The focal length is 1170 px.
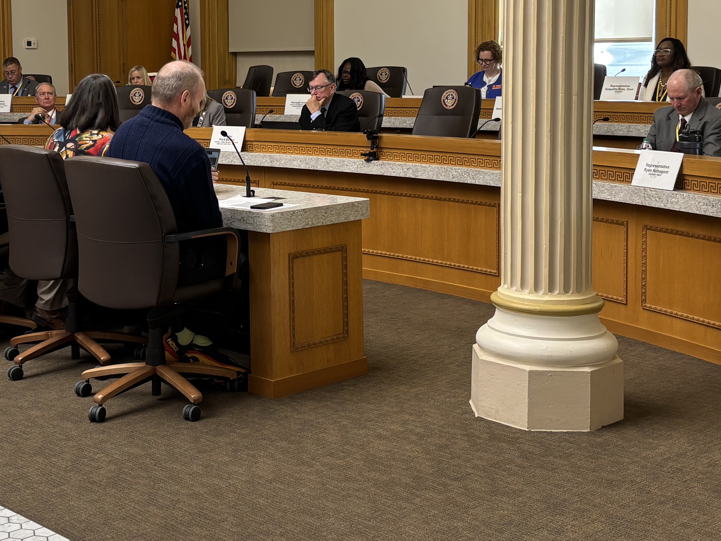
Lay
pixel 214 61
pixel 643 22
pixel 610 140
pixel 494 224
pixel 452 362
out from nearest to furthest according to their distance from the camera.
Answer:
pixel 452 362 → pixel 494 224 → pixel 610 140 → pixel 643 22 → pixel 214 61

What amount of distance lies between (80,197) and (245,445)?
3.31 ft

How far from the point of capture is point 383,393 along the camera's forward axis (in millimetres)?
4346

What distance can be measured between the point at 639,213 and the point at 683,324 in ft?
1.59

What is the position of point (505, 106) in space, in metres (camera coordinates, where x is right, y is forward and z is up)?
(0.50, 4.02, 0.57)

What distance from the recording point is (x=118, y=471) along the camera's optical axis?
3.53m

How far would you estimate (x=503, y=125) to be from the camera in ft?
13.2

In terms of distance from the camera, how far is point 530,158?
399 centimetres

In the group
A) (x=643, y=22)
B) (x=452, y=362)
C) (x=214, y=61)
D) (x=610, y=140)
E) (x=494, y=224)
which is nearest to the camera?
(x=452, y=362)

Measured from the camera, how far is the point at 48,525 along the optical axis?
3138 mm

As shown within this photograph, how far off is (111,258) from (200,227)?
336 millimetres

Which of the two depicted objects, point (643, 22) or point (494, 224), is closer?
point (494, 224)

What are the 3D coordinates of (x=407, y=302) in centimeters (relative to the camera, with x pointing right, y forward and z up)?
(23, 590, -15)

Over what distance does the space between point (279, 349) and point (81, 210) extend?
881 millimetres

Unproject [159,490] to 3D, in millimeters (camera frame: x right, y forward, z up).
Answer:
(-574, 3376, -621)

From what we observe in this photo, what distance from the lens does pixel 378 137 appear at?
6.19 m

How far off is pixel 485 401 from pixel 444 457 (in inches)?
17.4

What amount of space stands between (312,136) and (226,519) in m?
3.75

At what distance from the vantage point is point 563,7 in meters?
3.85

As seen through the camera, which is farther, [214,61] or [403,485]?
[214,61]

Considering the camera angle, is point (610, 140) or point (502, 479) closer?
point (502, 479)

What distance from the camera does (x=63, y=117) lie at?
495cm

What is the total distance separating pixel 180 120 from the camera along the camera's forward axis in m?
4.19
